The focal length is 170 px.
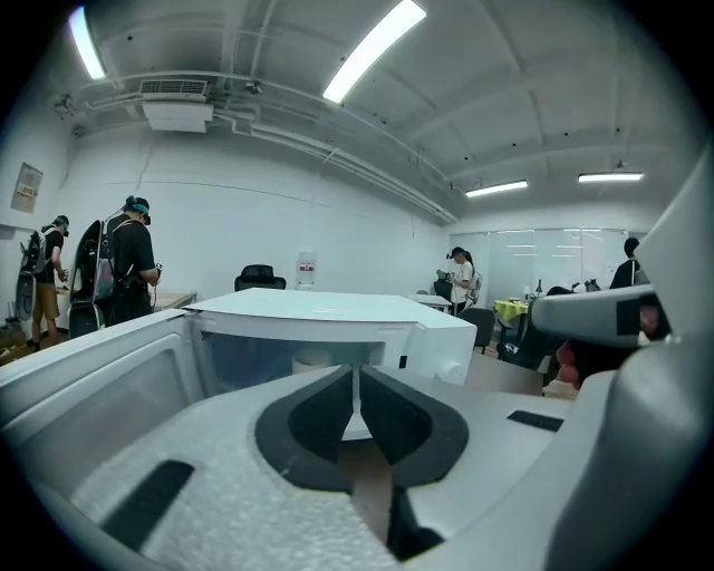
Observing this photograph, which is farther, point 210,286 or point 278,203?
point 278,203

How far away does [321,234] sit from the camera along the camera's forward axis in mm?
2550

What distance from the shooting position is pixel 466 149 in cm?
250.8

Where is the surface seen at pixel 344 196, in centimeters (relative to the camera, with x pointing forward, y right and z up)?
(271.2, -22.2, 148.9)

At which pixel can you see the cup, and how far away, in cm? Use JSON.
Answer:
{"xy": [314, 360], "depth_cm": 30.3}

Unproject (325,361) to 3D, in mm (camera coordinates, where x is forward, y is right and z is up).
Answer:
(306, -62, -154)

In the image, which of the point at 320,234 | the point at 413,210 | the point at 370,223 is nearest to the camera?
the point at 320,234

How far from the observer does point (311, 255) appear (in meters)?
2.377

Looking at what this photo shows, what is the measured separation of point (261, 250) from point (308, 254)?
2.143 feet

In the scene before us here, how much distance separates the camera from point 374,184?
3058 millimetres

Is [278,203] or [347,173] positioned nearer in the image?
[278,203]

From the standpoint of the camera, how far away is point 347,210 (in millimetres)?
2770

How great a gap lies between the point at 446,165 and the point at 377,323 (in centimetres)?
452.1

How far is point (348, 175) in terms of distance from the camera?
2726 mm

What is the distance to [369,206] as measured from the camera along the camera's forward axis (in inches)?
118.88

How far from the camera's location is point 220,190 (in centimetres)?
169.5

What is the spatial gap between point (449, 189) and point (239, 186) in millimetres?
4397

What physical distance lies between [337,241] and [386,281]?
1311 mm
